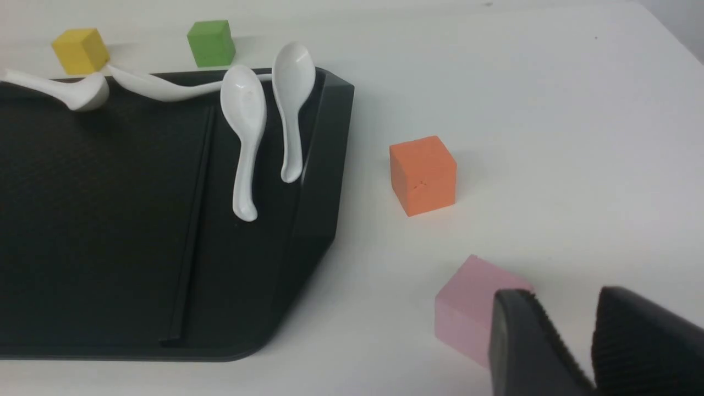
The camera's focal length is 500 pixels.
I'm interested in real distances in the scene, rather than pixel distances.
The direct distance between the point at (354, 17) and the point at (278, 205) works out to 12 inches.
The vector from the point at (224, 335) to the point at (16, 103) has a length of 15 inches.
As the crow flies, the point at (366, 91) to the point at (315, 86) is 2 inches.
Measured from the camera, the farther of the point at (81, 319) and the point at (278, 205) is the point at (278, 205).
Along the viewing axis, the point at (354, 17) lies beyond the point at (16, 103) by 3 inches.
